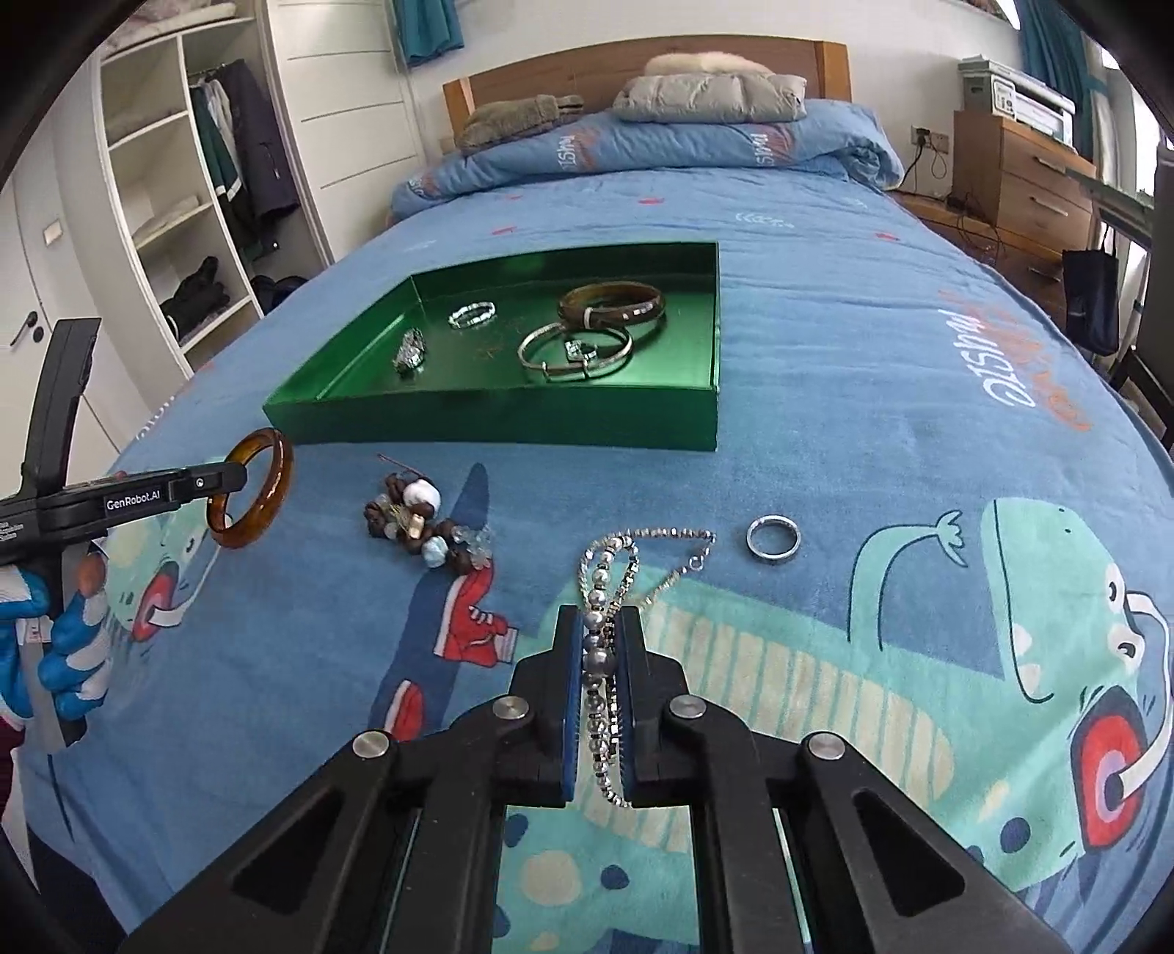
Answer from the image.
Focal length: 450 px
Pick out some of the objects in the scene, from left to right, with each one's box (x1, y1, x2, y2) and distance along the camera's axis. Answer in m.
1. black bag: [251, 274, 308, 314], 1.170 m
2. green tray: [264, 242, 719, 451], 0.307 m
3. brown beaded bracelet: [363, 472, 489, 576], 0.186 m
4. silver bangle: [448, 301, 497, 331], 0.347 m
5. silver bangle: [517, 321, 633, 380], 0.249 m
6. silver ring: [564, 338, 598, 364], 0.270 m

